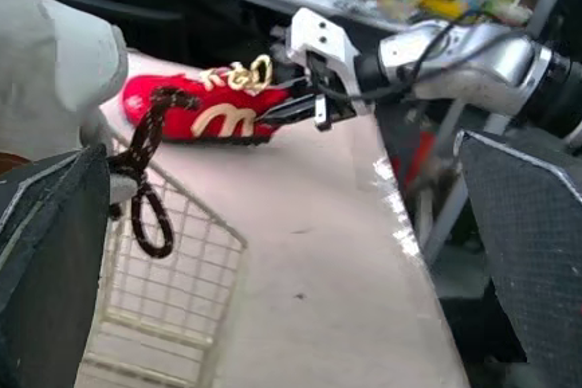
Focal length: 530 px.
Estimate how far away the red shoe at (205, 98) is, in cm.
53.0
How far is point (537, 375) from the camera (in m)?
0.075
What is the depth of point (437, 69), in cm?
44.0
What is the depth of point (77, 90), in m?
0.149
